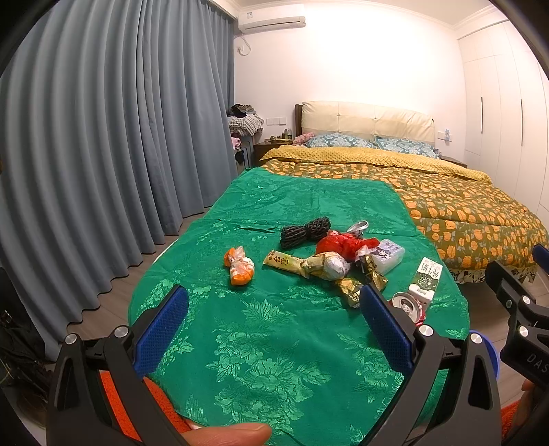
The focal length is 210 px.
How distant is the point at 412,203 from the point at 215,246? (in feet)
~2.2 ft
How far from the camera would you say the point at 154,199 is? (in feet)
~4.4 ft
Camera distance of the point at 412,203? (in feet)
~2.1 ft
Give me the range from the camera to the point at 343,75. (in feet)
~6.2 ft
Which is closer to the camera if you compare the point at 190,140 and the point at 385,100?
the point at 190,140
Which is more close to camera, the point at 215,246 or the point at 149,125?
the point at 215,246
